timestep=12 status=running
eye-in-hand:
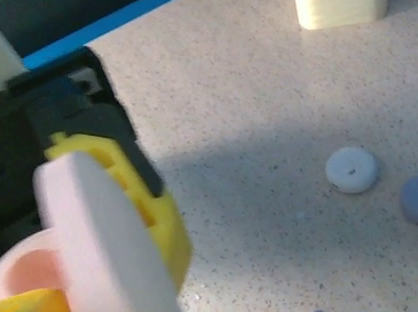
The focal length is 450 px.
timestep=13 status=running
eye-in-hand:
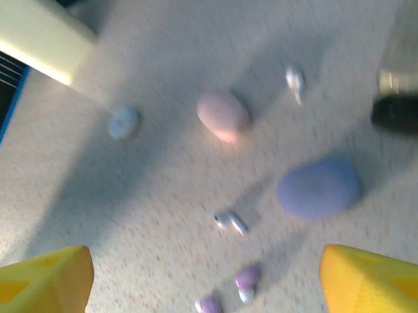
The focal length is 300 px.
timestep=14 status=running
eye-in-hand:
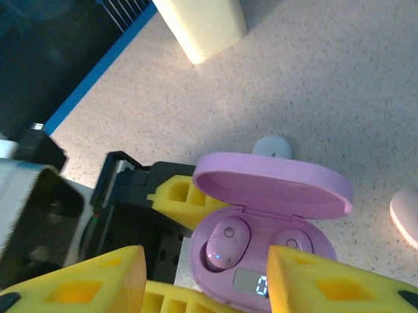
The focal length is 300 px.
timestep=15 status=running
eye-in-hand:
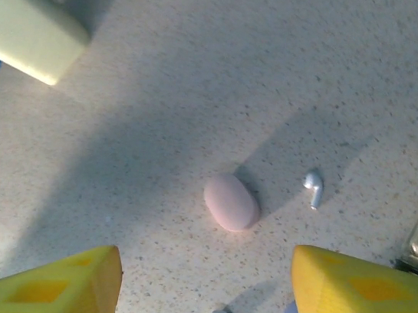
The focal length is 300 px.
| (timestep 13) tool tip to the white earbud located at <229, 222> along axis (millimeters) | 146 |
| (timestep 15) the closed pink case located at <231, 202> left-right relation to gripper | right |
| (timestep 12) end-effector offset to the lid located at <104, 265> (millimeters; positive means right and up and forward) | [-29, +15, -3] |
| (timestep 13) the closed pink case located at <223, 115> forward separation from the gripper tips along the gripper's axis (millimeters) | 211 |
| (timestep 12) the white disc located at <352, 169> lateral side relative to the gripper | right |
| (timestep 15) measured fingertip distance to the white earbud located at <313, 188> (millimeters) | 202 |
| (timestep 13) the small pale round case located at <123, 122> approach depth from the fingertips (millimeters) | 306 |
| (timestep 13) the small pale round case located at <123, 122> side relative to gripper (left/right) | left |
